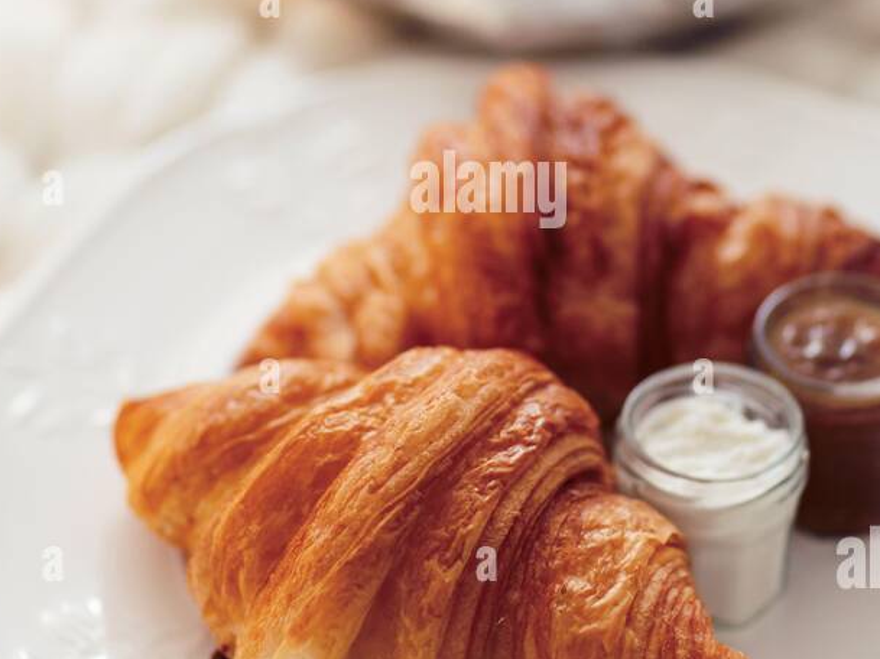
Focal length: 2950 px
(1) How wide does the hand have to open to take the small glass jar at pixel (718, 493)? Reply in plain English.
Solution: I'd say 3.4 centimetres.
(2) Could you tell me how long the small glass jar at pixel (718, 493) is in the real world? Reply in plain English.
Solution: I'd say 4.9 centimetres.
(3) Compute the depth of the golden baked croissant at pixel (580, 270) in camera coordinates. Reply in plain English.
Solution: 59.1 centimetres or so.
